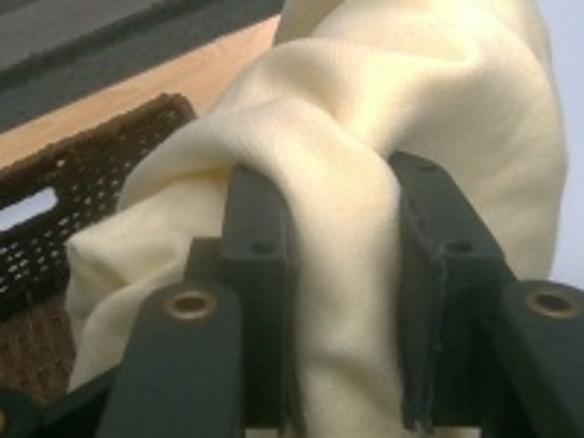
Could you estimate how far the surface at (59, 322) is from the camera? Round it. 0.43 m.
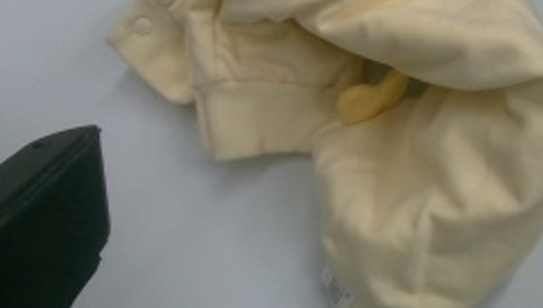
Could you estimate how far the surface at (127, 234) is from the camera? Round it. 0.25 m.
